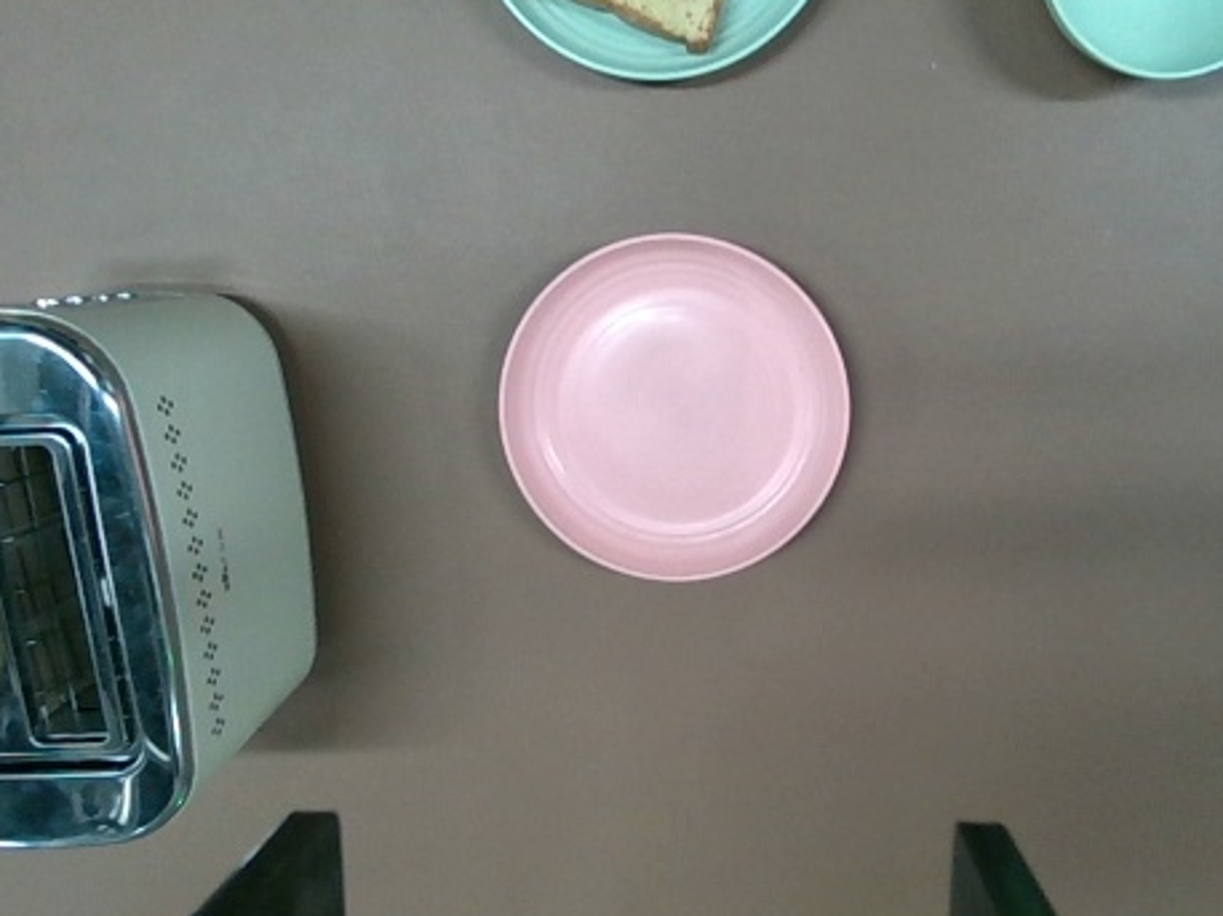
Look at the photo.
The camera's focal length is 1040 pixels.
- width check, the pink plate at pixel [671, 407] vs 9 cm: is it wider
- Yes
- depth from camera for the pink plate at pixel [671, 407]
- Somewhere near 608 mm.
